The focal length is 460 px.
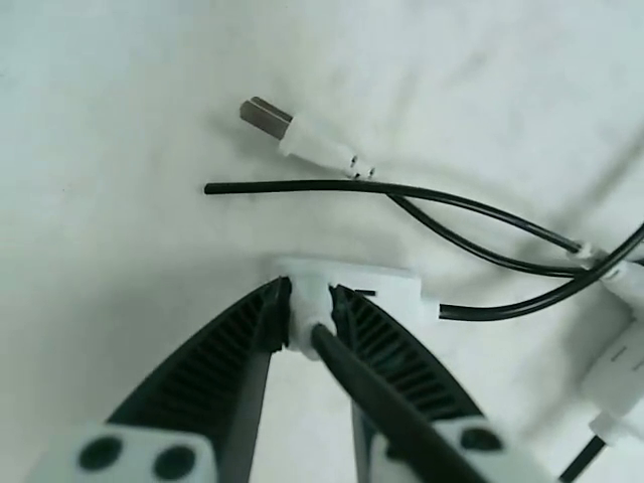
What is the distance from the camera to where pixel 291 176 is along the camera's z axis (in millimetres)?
171

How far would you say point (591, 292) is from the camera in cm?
16.9

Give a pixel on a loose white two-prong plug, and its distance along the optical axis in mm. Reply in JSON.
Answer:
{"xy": [307, 139], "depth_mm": 168}

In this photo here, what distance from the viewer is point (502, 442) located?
7.6cm

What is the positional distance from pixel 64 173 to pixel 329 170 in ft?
0.33

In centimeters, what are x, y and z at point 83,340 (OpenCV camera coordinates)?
(-8.8, 4.0, 17.3)

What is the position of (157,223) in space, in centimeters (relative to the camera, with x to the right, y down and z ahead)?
(-6.0, -0.4, 17.2)

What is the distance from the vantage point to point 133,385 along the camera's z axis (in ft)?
0.57

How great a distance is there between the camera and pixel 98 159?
17.2 centimetres

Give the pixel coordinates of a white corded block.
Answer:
(352, 287)

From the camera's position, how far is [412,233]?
0.17m

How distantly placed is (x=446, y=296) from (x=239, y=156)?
0.305 ft

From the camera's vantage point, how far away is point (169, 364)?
0.10 m

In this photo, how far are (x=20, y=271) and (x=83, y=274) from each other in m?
0.02

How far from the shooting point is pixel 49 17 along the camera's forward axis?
172 millimetres

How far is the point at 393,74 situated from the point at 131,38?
99mm
